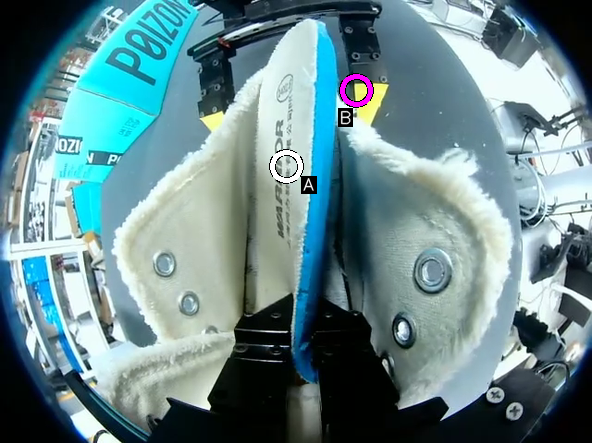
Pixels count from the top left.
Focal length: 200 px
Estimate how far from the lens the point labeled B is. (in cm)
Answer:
About 8.9 cm.
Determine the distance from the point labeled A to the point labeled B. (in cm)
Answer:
Somewhere around 6.6 cm.
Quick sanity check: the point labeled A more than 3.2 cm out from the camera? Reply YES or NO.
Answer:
YES.
